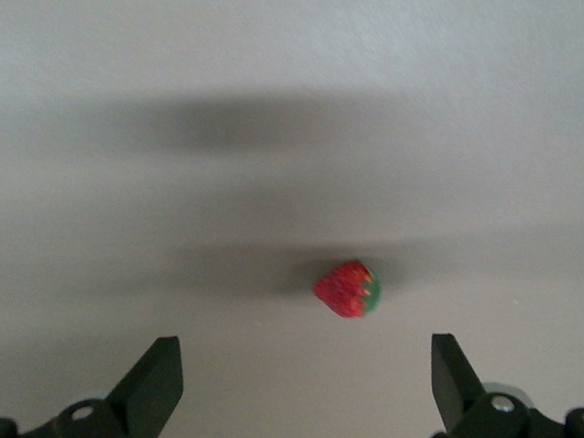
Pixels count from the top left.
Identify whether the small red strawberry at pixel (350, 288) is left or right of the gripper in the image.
That's right.
